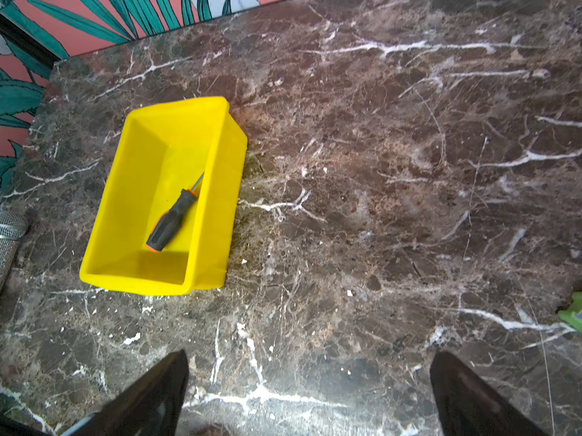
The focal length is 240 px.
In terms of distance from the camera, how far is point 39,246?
503 mm

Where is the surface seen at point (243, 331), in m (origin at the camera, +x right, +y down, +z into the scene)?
(-0.059, 0.136, 0.314)

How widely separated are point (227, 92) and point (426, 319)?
1.445ft

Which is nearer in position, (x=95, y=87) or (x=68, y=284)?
(x=68, y=284)

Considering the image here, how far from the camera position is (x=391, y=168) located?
30.4cm

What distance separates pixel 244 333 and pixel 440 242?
0.257 m

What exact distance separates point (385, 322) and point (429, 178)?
16.6cm

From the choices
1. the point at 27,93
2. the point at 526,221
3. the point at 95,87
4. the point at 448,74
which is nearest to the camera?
the point at 526,221

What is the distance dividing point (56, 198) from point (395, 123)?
2.124 ft

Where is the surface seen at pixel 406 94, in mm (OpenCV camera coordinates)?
(158, -156, 324)

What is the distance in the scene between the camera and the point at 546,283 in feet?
0.719

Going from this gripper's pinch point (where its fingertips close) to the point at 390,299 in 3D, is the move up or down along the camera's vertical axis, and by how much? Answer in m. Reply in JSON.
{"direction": "down", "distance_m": 0.033}

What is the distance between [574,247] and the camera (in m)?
0.219

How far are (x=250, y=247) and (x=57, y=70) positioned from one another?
73.8cm

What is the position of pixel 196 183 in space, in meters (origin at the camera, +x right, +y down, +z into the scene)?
(-0.140, -0.047, 0.377)

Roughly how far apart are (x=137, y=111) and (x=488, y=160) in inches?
18.40

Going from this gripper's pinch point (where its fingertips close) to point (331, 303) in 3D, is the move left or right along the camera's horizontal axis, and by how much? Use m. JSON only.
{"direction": "right", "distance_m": 0.044}

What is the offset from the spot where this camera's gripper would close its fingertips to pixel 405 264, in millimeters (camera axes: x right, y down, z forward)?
(125, -3, 175)

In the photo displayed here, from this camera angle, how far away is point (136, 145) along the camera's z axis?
37.7cm

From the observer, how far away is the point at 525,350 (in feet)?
0.694

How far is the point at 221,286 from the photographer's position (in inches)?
13.24

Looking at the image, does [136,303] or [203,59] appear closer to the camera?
[136,303]

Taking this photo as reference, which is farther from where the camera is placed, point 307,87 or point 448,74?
point 307,87

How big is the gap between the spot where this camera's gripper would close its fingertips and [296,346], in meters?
0.213

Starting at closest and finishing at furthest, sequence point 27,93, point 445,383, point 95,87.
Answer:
point 445,383, point 95,87, point 27,93

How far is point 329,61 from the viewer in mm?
383

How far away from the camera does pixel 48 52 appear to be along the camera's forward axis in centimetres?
67.2
